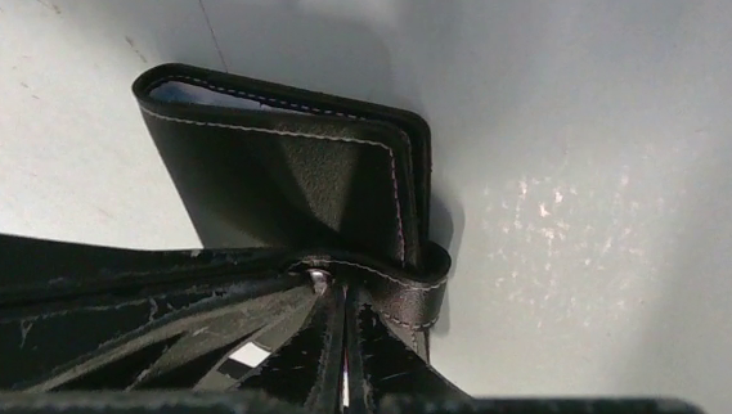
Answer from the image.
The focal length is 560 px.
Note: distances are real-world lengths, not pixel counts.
[INFO] point-to-point distance pixel (658, 343)–pixel (353, 354): 85 millimeters
[INFO] farther from lens, pixel (353, 354) or pixel (429, 279): pixel (429, 279)
[INFO] pixel (259, 131) depth (from camera): 126 millimeters
[INFO] pixel (658, 343) depth beyond pixel (0, 322): 42 millimeters
[INFO] lens-to-pixel (28, 225) distance: 290 millimeters
